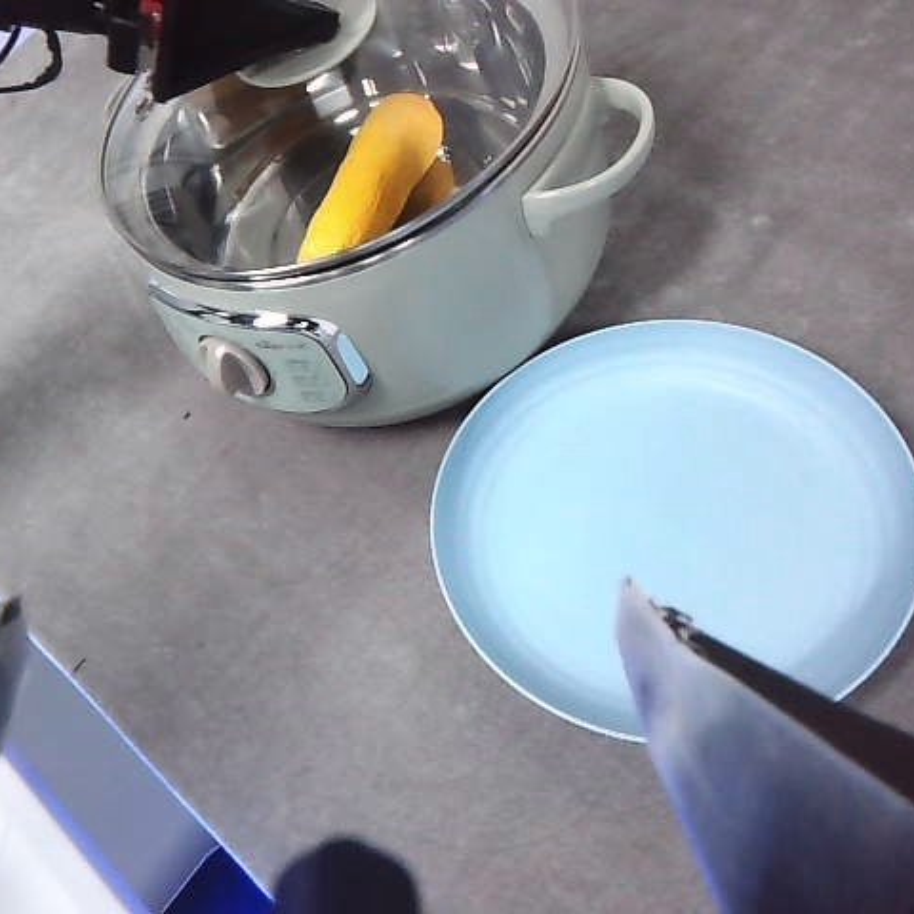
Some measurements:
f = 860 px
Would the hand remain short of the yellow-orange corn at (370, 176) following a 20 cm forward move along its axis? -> yes
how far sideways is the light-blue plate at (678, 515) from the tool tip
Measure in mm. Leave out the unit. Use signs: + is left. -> -157
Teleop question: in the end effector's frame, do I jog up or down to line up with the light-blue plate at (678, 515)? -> down
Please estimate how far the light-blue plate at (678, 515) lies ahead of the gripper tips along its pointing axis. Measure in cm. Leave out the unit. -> 23.6
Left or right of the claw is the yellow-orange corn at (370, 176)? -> right
